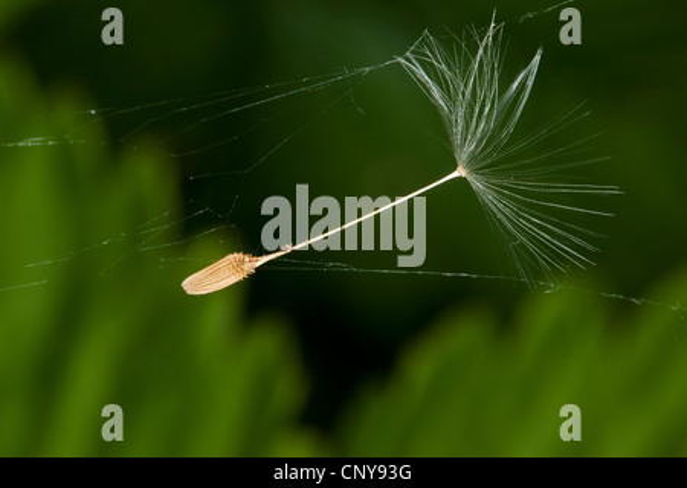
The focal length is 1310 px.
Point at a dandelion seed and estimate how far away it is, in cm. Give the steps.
Pixel: (478, 162)
Endpoints: (182, 284), (579, 116)
Size in pixels = √((579 − 182)² + (284 − 116)²) = 431 px
Physical size ≈ 1.8 cm
Distance from the camera = focal length × physical size ÷ size in pixels = 1310 × 1.8 ÷ 431 = 5.5 cm
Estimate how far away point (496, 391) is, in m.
0.046
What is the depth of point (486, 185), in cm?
5.5
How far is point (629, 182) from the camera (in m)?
0.058
